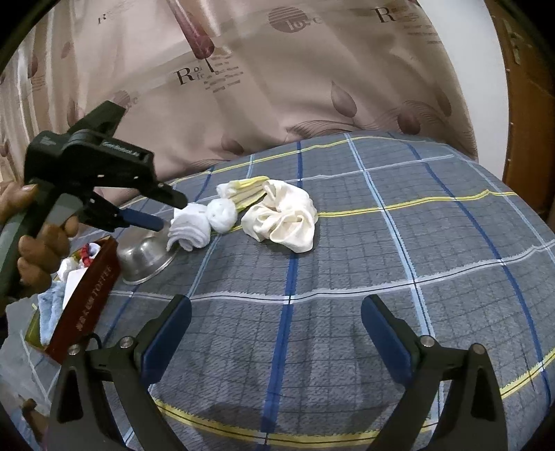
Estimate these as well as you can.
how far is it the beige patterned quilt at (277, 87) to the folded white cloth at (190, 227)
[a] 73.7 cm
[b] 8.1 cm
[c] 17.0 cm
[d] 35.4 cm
d
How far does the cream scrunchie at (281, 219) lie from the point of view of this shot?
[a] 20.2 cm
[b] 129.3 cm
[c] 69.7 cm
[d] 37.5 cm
a
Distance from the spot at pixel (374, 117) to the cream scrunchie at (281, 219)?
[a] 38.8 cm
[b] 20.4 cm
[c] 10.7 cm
a
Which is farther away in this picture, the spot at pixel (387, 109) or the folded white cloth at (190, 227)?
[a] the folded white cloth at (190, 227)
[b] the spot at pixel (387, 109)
b
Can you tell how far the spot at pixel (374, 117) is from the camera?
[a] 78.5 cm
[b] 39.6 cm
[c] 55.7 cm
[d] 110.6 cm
b
